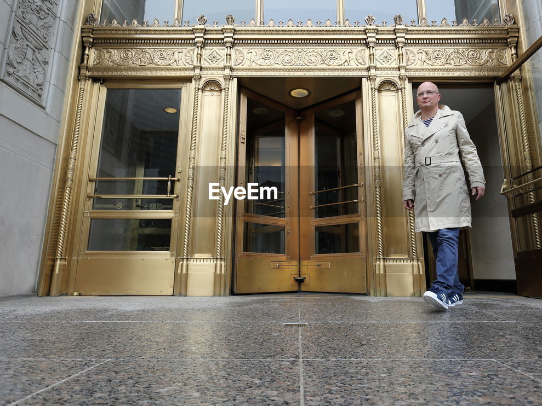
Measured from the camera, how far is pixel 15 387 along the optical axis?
98 centimetres

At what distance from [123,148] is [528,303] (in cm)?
463

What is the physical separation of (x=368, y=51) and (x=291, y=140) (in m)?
1.57

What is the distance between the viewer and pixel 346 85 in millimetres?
5016

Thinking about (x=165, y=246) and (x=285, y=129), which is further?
(x=285, y=129)

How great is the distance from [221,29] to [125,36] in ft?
4.06

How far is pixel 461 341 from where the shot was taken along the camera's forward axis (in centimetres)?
151

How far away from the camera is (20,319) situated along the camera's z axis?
2.39m

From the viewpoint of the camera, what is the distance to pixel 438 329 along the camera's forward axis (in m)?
1.81

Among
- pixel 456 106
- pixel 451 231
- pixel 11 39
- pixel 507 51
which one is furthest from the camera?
pixel 456 106

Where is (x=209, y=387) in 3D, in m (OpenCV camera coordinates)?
(-0.15, 0.45, 0.97)

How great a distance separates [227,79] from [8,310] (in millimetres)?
3313

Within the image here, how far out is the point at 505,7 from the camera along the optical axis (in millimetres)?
4854

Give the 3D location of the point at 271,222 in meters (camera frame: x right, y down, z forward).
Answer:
(0.02, 0.26, 5.23)

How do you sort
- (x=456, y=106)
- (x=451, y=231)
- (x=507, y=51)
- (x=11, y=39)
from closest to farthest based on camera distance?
(x=451, y=231) < (x=11, y=39) < (x=507, y=51) < (x=456, y=106)

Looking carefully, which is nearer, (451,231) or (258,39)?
(451,231)

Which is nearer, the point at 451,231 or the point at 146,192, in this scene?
the point at 451,231

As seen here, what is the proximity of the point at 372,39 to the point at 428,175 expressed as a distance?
2.62 metres

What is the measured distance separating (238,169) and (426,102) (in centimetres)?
256

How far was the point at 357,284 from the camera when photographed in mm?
4695

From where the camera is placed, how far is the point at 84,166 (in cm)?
489

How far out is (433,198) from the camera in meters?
2.89

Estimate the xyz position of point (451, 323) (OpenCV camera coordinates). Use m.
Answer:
(0.95, 0.63, 2.01)
